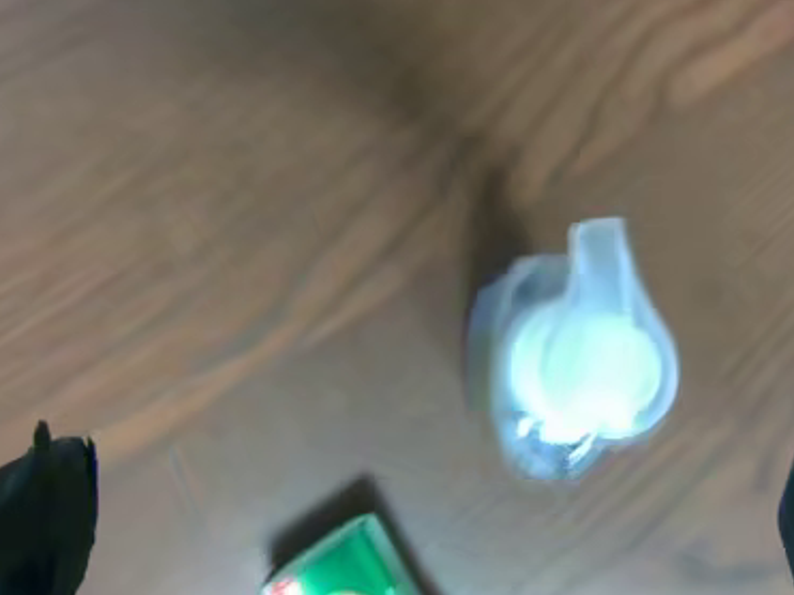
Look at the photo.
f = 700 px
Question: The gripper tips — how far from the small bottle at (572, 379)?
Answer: ~9.3 centimetres

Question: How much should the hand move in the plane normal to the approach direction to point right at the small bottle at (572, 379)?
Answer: 3.5 centimetres to the right; 3.6 centimetres down

